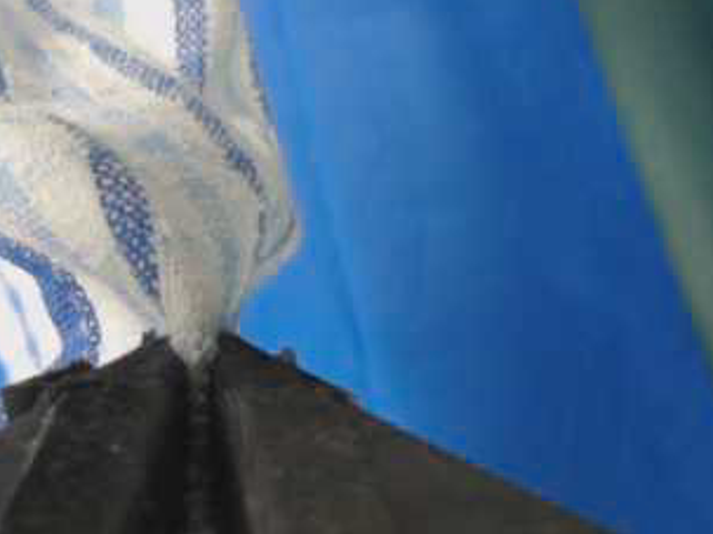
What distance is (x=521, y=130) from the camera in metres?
0.515

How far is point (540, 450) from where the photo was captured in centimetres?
47.4

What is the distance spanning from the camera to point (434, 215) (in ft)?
1.627

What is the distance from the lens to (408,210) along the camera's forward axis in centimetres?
49.4

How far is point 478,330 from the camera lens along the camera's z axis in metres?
0.483

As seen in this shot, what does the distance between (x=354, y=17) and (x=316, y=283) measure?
0.326 feet

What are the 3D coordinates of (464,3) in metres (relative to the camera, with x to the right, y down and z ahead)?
(0.037, -0.090, 0.531)

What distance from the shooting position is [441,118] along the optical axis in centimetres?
51.0

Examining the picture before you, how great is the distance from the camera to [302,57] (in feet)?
1.673

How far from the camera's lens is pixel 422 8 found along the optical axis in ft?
1.726

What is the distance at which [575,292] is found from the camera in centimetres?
49.8

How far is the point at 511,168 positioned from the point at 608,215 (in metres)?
0.035

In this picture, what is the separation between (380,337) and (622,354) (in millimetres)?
79

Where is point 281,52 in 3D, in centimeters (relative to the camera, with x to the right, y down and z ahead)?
(-2.5, -7.1, 51.1)

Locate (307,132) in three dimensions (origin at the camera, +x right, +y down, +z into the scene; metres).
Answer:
(-0.016, -0.044, 0.500)
